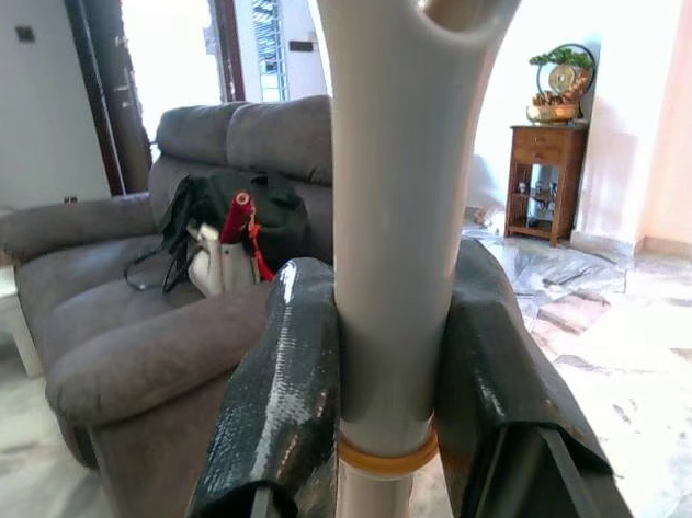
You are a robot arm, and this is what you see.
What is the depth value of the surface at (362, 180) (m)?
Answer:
0.065
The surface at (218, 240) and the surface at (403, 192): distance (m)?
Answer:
0.945
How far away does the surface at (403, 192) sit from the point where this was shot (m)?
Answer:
0.063
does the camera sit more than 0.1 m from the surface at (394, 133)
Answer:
no
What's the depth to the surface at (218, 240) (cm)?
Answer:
96.5
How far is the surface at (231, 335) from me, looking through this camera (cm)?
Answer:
80.2
